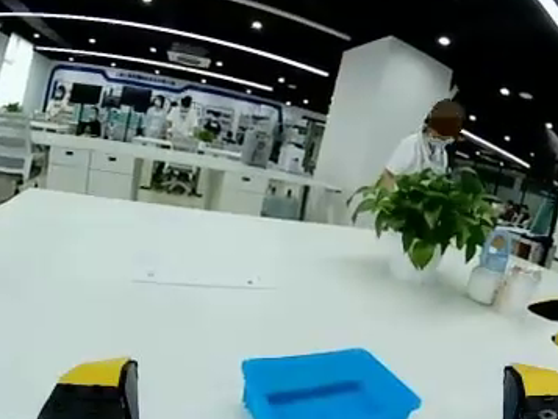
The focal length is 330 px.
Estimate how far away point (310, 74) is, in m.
5.49
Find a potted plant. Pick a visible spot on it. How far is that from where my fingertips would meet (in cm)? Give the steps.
Where the fingertips would meet: pixel (335, 360), depth: about 11.6 cm
Potted plant: pixel (436, 211), depth: about 73.4 cm
Ahead = object depth - fingertip depth = 73.4 - 11.6 = 61.8 cm
Right of the fingertips: about 25.3 cm
Down from the fingertips: about -4.5 cm
Total distance = sqrt(ahead^2 + right^2 + down^2) = sqrt(61.8^2 + 25.3^2 + (-4.5)^2) = 66.9 cm
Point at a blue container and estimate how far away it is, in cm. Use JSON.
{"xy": [335, 402], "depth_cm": 34.5}
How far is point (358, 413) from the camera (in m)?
0.33
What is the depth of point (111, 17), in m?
3.40
